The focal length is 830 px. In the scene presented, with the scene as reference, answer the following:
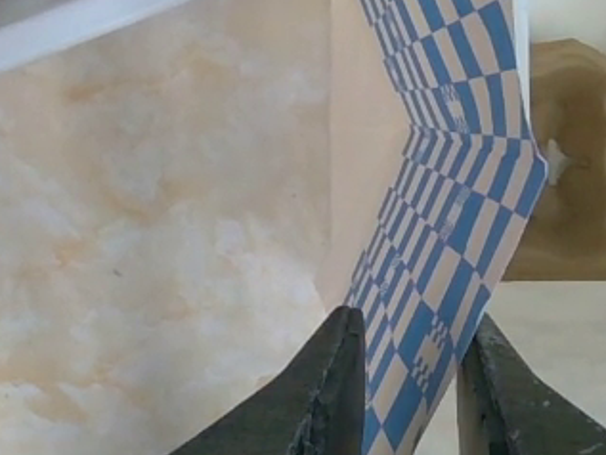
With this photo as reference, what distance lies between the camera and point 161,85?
1.267ft

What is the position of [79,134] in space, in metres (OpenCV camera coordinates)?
(-0.100, -0.042, 0.389)

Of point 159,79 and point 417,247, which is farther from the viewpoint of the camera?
point 159,79

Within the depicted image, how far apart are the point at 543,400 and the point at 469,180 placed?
46 millimetres

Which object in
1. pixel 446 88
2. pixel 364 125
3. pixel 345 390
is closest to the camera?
pixel 345 390

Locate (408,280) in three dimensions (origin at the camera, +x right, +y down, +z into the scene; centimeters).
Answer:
(1.9, 1.0, 14.9)

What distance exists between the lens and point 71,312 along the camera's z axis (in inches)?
15.63

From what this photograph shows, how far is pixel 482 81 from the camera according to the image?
0.127m

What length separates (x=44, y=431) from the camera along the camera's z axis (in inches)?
15.84

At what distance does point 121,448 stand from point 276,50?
19.9 cm

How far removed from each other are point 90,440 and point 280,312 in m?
0.107

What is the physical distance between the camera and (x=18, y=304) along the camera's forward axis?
15.64 inches

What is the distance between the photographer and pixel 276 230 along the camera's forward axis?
0.391 m

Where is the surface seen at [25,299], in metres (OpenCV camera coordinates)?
(-0.125, 0.033, 0.397)

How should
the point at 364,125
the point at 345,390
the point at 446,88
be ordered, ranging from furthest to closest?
the point at 364,125 → the point at 446,88 → the point at 345,390

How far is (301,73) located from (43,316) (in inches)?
6.42

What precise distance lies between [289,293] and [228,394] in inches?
2.21

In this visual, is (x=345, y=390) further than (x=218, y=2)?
No

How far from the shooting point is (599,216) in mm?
350

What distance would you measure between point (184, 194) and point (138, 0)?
0.126 meters

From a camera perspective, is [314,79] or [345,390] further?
[314,79]

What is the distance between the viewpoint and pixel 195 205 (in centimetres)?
39.1

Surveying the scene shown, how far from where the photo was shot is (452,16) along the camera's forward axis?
0.427 feet
